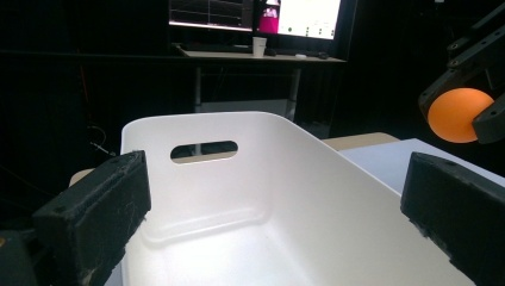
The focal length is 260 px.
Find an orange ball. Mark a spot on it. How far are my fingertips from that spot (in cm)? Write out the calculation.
Where the fingertips would meet: pixel (274, 160), depth ≈ 11.4 cm
Orange ball: pixel (457, 105), depth ≈ 18.5 cm
Ahead = object depth - fingertip depth = 18.5 - 11.4 = 7.1 cm
Right of the fingertips ≈ 13.8 cm
Down from the fingertips ≈ -3.5 cm
Distance = √(ahead² + right² + down²) = √(7.1² + 13.8² + (-3.5)²) = 15.9 cm
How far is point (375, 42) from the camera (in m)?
1.911
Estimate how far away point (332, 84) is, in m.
2.275
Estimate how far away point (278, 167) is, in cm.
33.8
